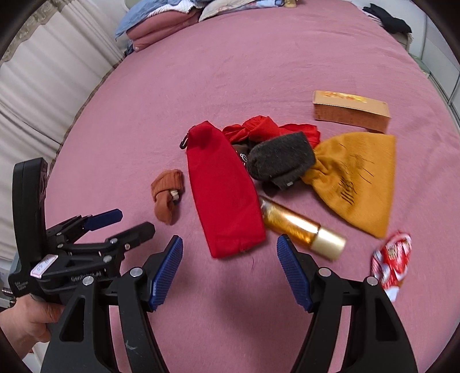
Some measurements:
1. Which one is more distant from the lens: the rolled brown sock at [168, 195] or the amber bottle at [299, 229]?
rolled brown sock
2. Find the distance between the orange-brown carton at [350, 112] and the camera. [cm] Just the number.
18.6
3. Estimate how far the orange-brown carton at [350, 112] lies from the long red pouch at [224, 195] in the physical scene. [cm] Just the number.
21.1
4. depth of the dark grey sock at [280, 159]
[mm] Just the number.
161
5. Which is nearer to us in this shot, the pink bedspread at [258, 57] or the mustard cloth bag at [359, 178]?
mustard cloth bag
